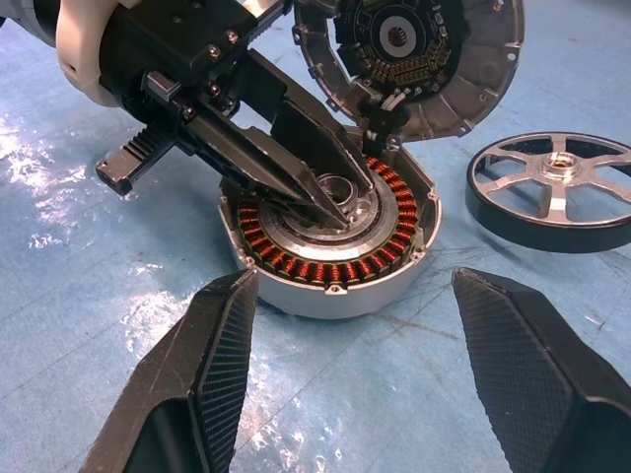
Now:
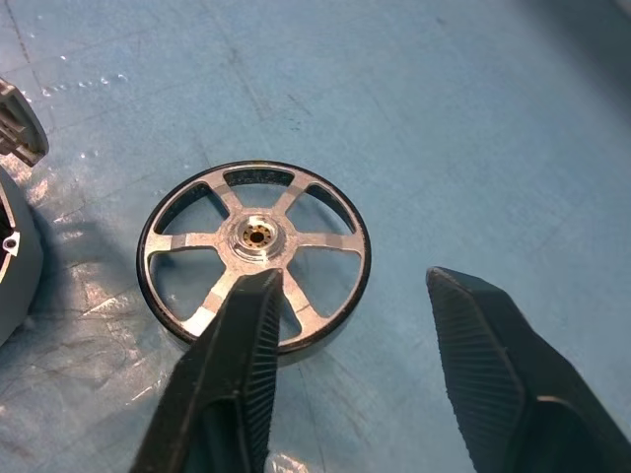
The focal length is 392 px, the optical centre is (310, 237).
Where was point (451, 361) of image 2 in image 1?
on the gripper
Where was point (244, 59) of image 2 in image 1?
hidden
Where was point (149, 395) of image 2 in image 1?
hidden
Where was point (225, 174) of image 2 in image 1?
[501, 147]
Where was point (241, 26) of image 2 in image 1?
hidden
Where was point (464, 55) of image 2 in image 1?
[608, 54]
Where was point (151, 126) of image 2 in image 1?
hidden
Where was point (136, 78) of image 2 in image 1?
hidden
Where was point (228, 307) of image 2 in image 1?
on the gripper
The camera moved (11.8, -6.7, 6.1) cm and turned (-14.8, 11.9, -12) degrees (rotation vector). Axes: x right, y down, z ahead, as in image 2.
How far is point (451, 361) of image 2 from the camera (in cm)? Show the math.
Same point in image 1: it moves with the camera, so can't triangulate
Depth ≈ 8.7 cm
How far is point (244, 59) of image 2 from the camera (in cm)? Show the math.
Same point in image 1: hidden, so can't triangulate
Depth ≈ 22.3 cm
